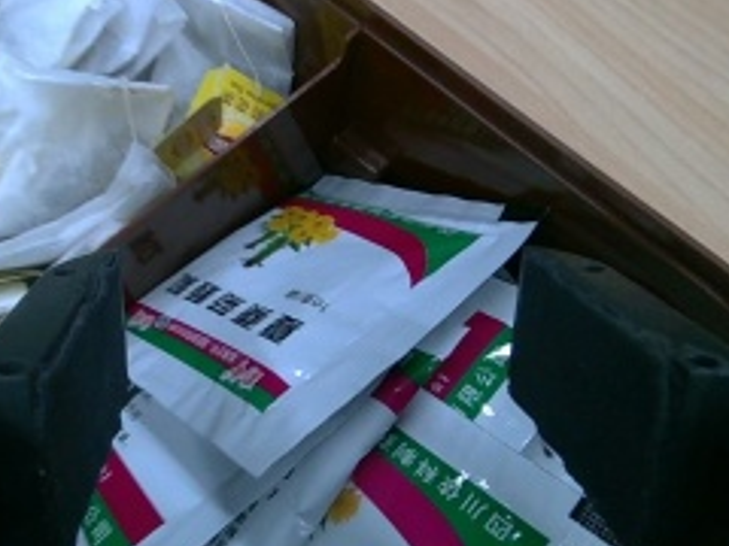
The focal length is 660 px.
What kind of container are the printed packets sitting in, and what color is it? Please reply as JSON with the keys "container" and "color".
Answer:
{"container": "divided box", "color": "dark brown"}
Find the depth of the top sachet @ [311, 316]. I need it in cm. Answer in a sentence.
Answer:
Looking through the camera, the top sachet @ [311, 316] is about 13.7 cm away.
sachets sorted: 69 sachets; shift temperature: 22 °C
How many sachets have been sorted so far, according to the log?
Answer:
The log says 69 sachets have been sorted.
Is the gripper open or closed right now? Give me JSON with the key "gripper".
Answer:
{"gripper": "open"}
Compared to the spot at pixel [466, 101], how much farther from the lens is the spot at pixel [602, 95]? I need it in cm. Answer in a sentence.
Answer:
The range offset of the spot at pixel [602, 95] beyond the spot at pixel [466, 101] is 8.2 cm.
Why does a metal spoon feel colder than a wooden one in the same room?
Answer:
Metal conducts heat away from your hand faster than wood does.
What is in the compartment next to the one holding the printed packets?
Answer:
White tea bags
